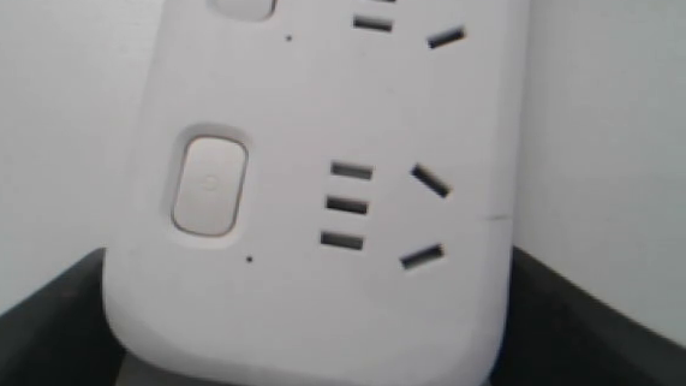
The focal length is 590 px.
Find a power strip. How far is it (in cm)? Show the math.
Pixel: (314, 330)
Edge pixels: (138, 130), (516, 156)
Apparent size = sqrt((516 - 138)^2 + (156 - 130)^2) = 379 px
Actual size ≈ 6.5 cm
Depth = focal length * actual size / apparent size = 590 * 6.5 / 379 = 10.1 cm
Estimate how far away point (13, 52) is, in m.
0.14
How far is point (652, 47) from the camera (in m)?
0.14
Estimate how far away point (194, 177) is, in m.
0.10
